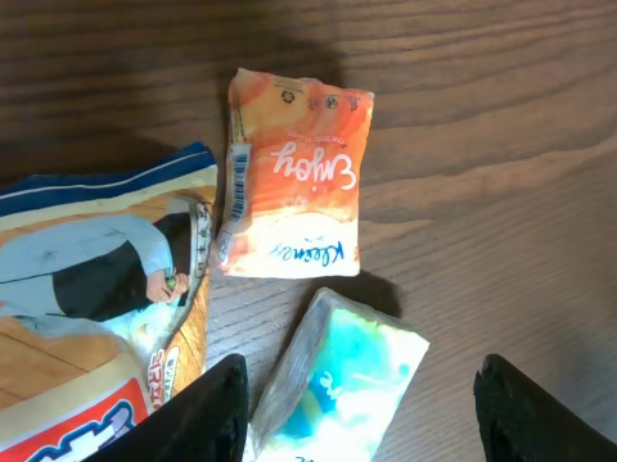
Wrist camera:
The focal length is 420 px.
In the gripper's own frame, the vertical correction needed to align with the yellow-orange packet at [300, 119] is 4.4 centimetres up.
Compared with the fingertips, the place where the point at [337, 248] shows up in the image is higher.
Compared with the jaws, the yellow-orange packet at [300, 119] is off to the left.
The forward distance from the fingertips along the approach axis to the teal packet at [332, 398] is 4.7 centimetres.
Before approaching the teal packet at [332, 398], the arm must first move 0.9 centimetres to the left and 5.8 centimetres down.
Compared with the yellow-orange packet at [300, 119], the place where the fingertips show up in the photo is lower.
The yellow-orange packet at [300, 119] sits 14.2 centimetres from the camera.
